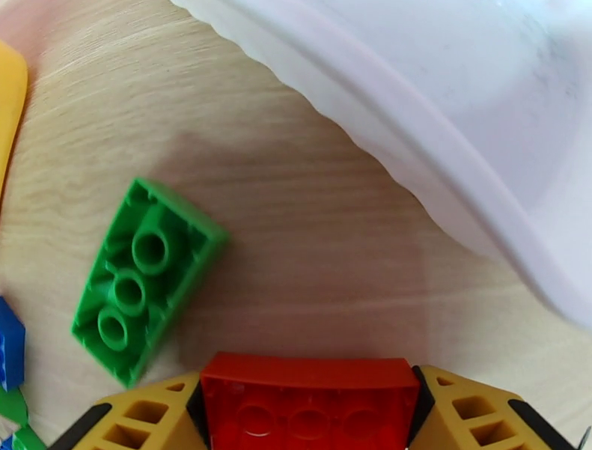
Input: I want to know how far the white bin seen at <460, 109> is from the red brick seen at <310, 382>.
Output: 10.2 cm.
Input: Give me the range from the camera to the white bin seen at <460, 109>.
Output: 9.6 cm.
Input: What's the length of the vector from the spot at <60, 163> to the spot at <501, 361>?
Output: 20.8 cm.
Input: Is the red brick seen at <310, 382> more distant from the camera than 3 cm? Answer yes or no.
Output: Yes.
